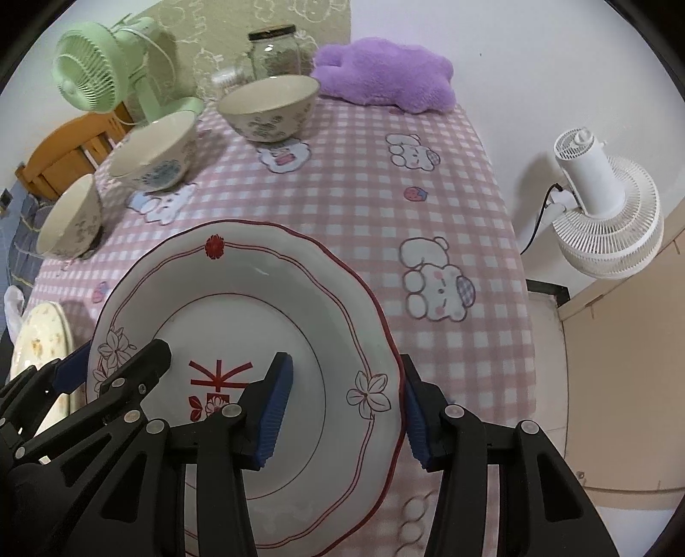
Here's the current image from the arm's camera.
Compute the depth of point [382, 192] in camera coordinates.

25 centimetres.

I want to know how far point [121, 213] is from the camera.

25 centimetres.

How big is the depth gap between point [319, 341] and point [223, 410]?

4 centimetres.

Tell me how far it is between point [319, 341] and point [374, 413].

4 centimetres.

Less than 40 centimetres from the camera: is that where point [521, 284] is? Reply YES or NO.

YES.

